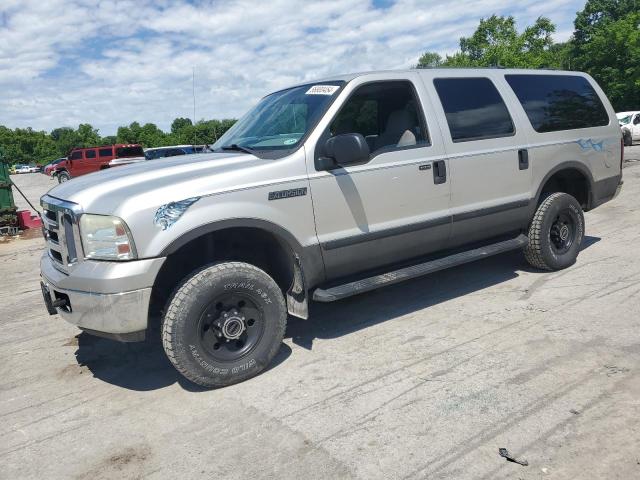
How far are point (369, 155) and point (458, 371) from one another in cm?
165

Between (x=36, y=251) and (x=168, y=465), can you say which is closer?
(x=168, y=465)

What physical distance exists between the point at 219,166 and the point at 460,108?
2250 mm

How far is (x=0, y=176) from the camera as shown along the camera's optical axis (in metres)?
10.9

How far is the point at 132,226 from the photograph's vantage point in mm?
3107

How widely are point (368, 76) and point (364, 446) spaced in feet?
9.13

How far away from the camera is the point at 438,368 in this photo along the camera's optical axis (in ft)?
11.7

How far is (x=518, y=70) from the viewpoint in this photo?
17.4 feet

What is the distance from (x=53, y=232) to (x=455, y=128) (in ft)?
10.7

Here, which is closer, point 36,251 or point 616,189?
point 616,189

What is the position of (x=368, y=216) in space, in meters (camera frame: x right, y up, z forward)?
(0.37, 0.18, 4.01)

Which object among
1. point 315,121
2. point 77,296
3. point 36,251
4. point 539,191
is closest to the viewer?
point 77,296

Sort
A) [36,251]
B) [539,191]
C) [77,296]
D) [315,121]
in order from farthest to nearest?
[36,251]
[539,191]
[315,121]
[77,296]

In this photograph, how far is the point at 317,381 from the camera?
3.53m

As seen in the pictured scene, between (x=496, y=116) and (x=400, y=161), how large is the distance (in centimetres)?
136

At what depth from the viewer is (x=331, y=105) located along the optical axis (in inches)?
156

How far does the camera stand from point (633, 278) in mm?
5055

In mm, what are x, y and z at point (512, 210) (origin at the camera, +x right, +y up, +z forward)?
(1818, 279, 4977)

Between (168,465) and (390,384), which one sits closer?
(168,465)

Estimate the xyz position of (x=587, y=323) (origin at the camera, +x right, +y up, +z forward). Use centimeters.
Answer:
(209, -65, 411)

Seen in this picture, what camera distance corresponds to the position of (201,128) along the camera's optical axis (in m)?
38.1

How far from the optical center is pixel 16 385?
12.5ft

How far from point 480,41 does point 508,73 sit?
54.7m
